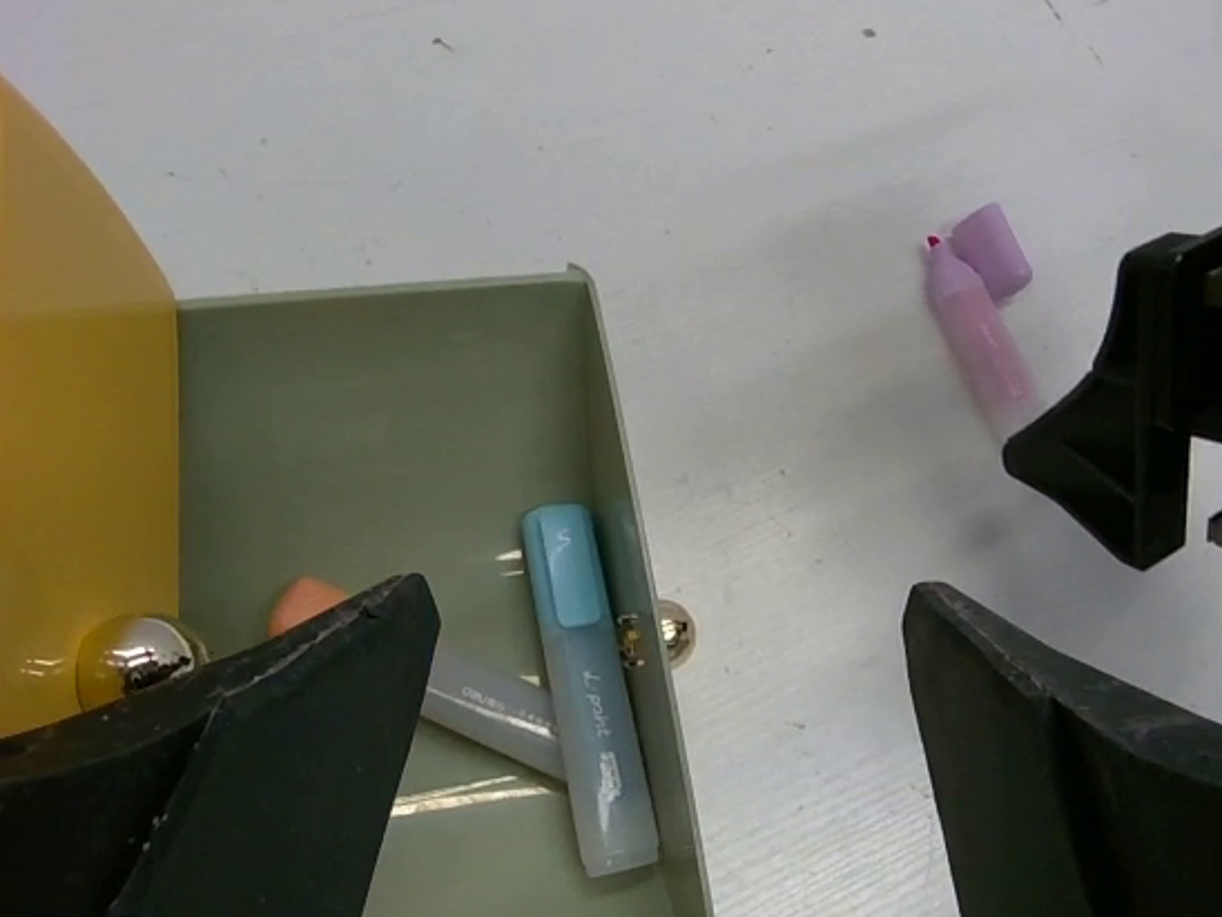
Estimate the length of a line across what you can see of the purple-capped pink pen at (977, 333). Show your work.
True span ≈ 2.4 cm
Edge pixels: (951, 347), (1001, 322)
Apparent span = √((1001 − 951)² + (347 − 322)²) = 56 px
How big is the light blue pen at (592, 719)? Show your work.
True span ≈ 11.4 cm
Edge pixels: (549, 508), (624, 869)
Apparent span = √((624 − 549)² + (869 − 508)²) = 369 px
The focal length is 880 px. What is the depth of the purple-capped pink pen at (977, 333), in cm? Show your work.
Depth = focal length × true span ÷ apparent span = 880 × 2.4 ÷ 56 = 37.7 cm
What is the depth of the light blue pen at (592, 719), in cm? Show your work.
Depth = focal length × true span ÷ apparent span = 880 × 11.4 ÷ 369 = 27.2 cm
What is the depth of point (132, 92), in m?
0.349
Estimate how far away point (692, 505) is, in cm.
34.3
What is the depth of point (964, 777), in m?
0.118
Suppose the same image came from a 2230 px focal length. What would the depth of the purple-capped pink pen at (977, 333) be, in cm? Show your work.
Depth = focal length × true span ÷ apparent span = 2230 × 2.4 ÷ 56 = 95.6 cm
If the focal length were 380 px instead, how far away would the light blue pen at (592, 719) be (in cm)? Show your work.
Depth = focal length × true span ÷ apparent span = 380 × 11.4 ÷ 369 = 11.7 cm
